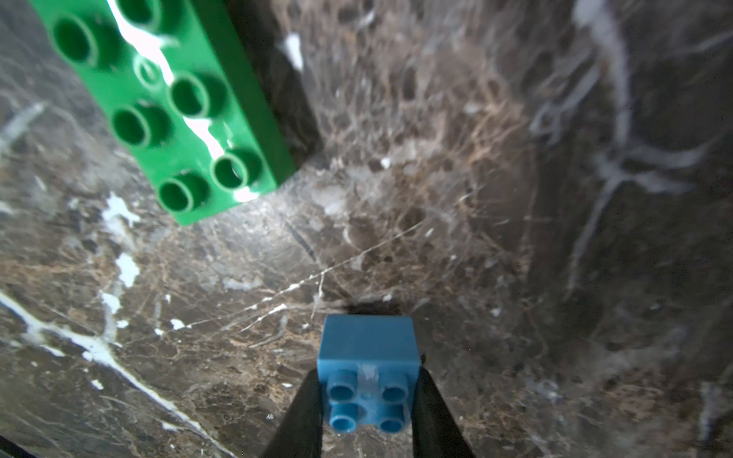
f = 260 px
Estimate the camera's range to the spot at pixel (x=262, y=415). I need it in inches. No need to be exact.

5 in from the camera.

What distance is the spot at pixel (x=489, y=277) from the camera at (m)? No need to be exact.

Roughly 0.10 m from the viewpoint.

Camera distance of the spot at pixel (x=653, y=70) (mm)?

71 mm, roughly.

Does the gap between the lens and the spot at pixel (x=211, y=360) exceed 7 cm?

yes

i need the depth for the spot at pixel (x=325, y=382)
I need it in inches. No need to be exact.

Maybe 3 in.

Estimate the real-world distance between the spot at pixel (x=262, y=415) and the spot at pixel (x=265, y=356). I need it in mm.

Somewhere around 42 mm.

